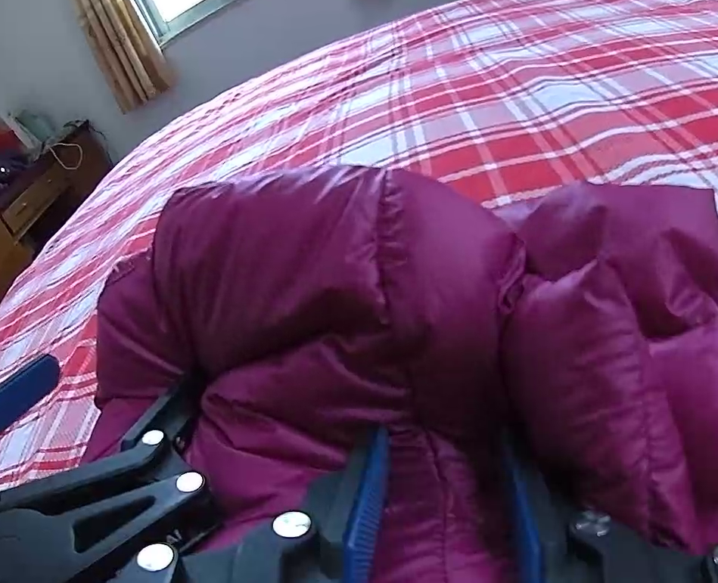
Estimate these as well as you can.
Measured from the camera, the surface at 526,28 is 536 millimeters away.
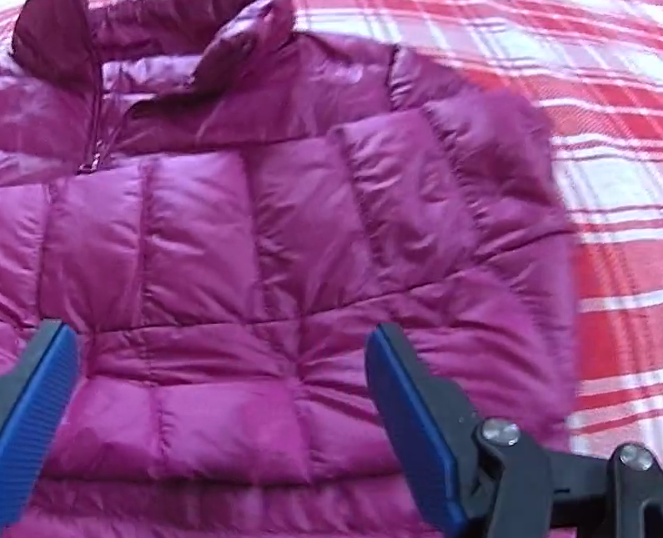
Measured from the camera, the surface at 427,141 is 233 millimeters away.
